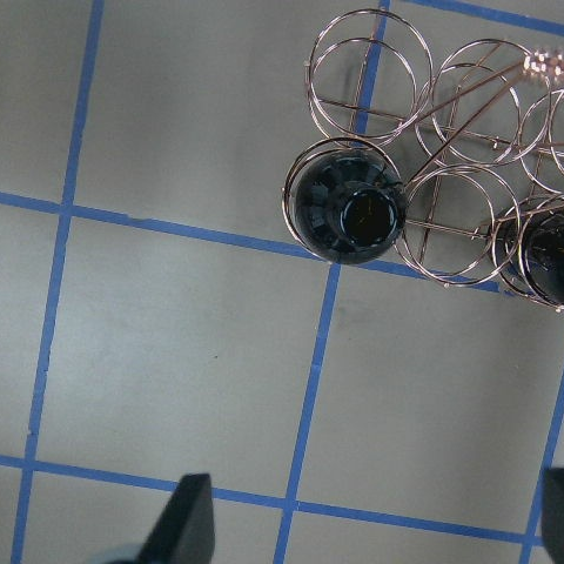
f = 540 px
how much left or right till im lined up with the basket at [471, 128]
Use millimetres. right: 112 millimetres
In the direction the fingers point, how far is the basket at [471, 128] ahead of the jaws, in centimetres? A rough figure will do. 34 centimetres
